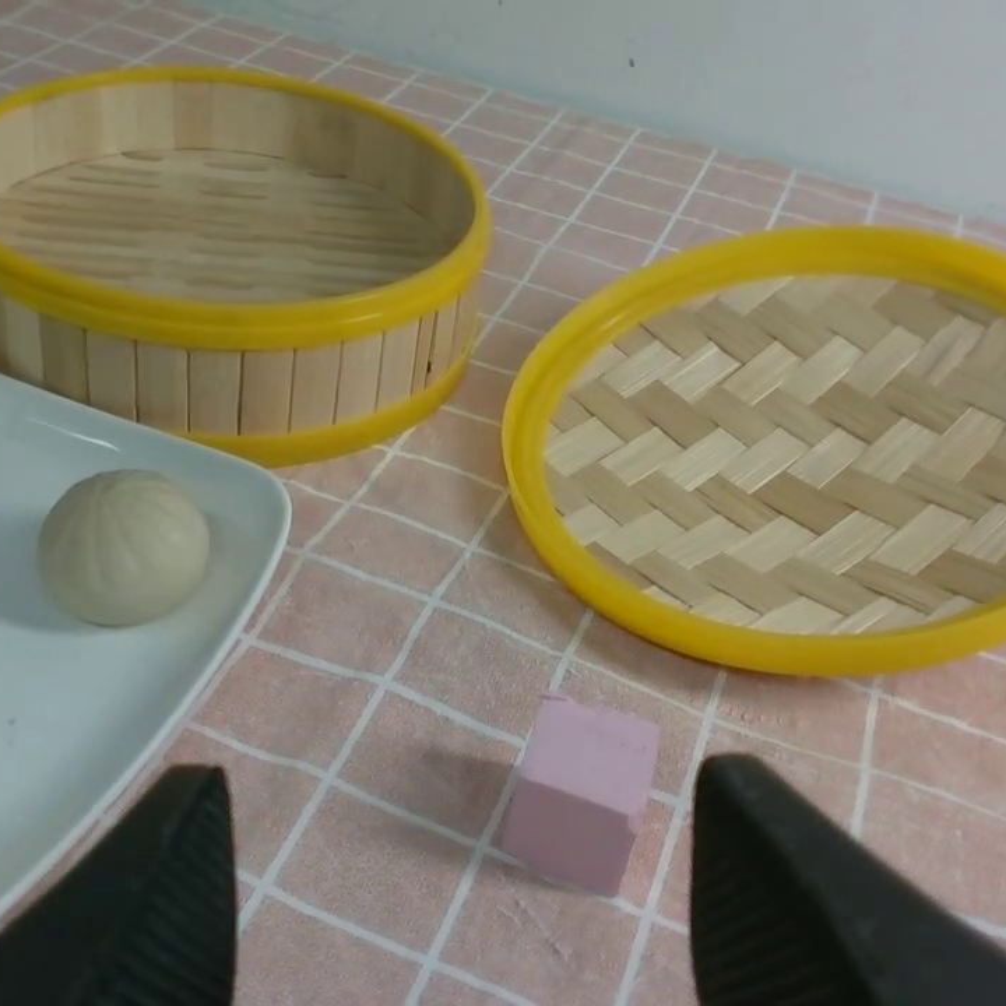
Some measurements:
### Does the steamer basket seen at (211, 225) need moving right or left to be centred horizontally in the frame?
right

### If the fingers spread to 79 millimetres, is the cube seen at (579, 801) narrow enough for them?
Yes.

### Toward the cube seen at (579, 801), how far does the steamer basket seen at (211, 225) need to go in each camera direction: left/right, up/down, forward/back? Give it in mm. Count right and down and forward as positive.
(133, 206, -240)

